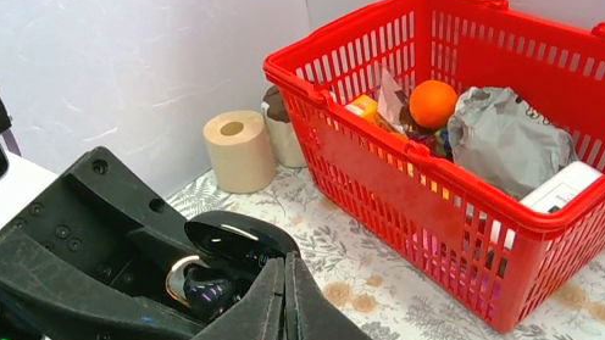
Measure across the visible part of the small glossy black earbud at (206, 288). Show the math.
Physical size ≈ 1.8 cm
Edge pixels: (189, 305), (223, 272)
Size in pixels = √((223 − 189)² + (305 − 272)²) = 47 px
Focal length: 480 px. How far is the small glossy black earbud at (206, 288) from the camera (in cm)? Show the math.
Depth = focal length × physical size / size in pixels = 480 × 1.8 / 47 = 18.4 cm
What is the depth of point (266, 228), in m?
0.186
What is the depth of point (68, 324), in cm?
19.8
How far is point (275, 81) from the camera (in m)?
0.652
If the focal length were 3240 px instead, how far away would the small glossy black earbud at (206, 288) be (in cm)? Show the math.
Depth = focal length × physical size / size in pixels = 3240 × 1.8 / 47 = 124.1 cm
